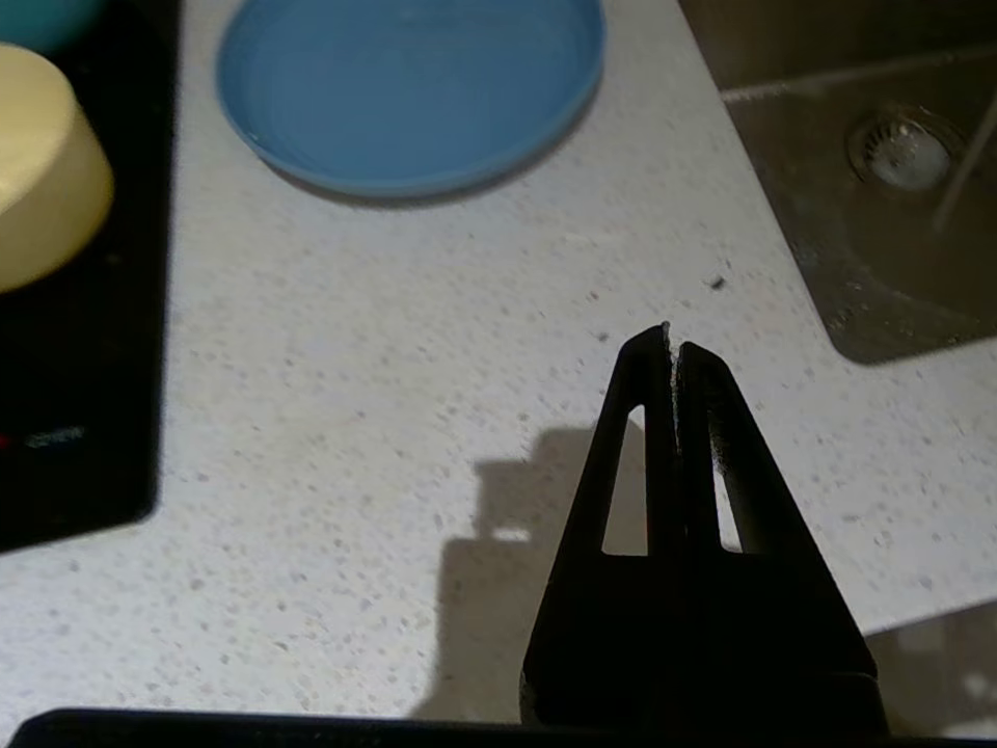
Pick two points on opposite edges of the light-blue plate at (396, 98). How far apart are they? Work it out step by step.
Physical size ≈ 18.3 cm
Edge pixels: (220, 98), (589, 98)
Size in pixels = 589 - 220 = 369 px
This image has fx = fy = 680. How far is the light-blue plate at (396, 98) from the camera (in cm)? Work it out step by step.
Distance from the camera = focal length * physical size / size in pixels = 680 * 18.3 / 369 = 33.7 cm
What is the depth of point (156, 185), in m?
0.338
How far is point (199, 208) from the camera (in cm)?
33.6
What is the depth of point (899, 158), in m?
0.655
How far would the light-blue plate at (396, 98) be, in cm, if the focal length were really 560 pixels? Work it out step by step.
Distance from the camera = focal length * physical size / size in pixels = 560 * 18.3 / 369 = 27.8 cm
